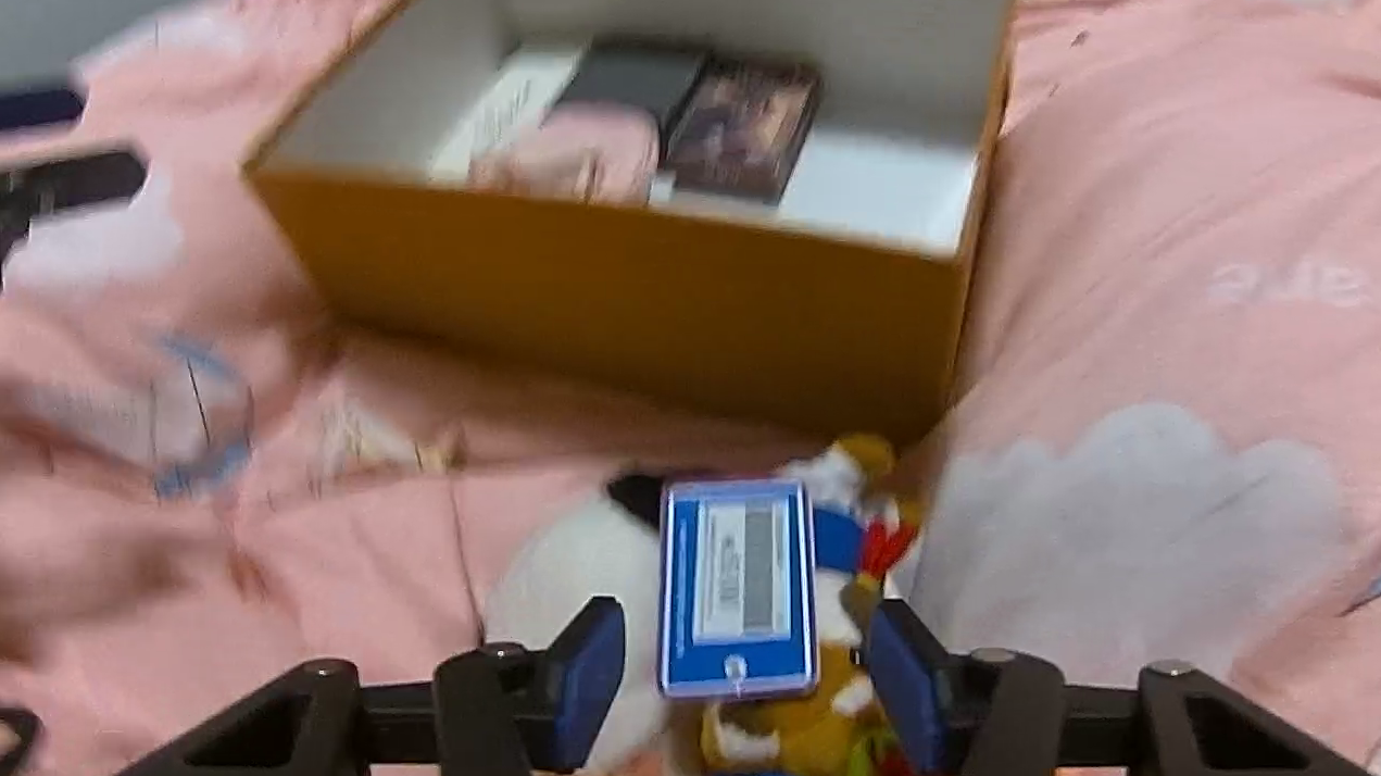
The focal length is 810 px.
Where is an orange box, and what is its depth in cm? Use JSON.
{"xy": [643, 300], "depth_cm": 27.4}
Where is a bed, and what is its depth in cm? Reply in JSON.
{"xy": [1251, 148], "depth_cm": 23.5}
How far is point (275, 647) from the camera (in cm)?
26.5
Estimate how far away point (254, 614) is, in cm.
27.3
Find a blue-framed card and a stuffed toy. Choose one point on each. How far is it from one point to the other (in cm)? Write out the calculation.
Blue-framed card: at (738, 588), depth ~ 20.3 cm
Stuffed toy: at (589, 561), depth ~ 22.9 cm
Difference in the image plane ~ 4.3 cm
Depth difference = 22.9 - 20.3 = 2.6 cm
Total distance = sqrt(difference in the image plane**2 + depth difference**2) = sqrt(4.3**2 + 2.6**2) = 5.0 cm
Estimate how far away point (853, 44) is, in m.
0.384
